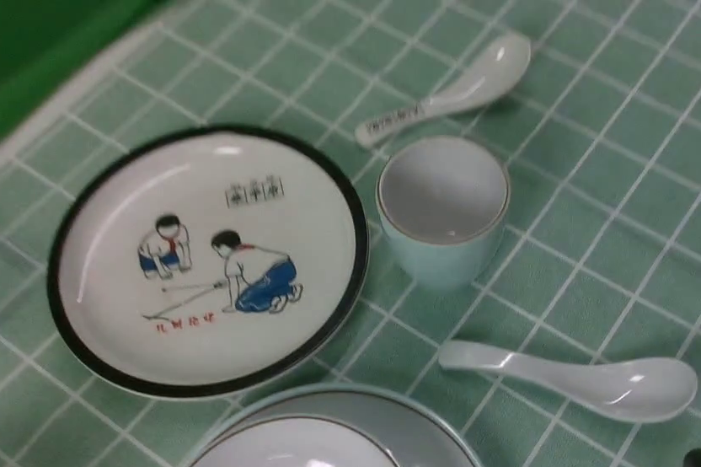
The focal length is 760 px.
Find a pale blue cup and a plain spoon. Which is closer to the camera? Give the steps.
Pale blue cup: pixel (444, 182), depth ≈ 43.8 cm
Plain spoon: pixel (489, 78), depth ≈ 53.1 cm
Depths: 43.8 < 53.1
Answer: pale blue cup
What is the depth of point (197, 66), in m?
0.56
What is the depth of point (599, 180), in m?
0.51
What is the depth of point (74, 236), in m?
0.47
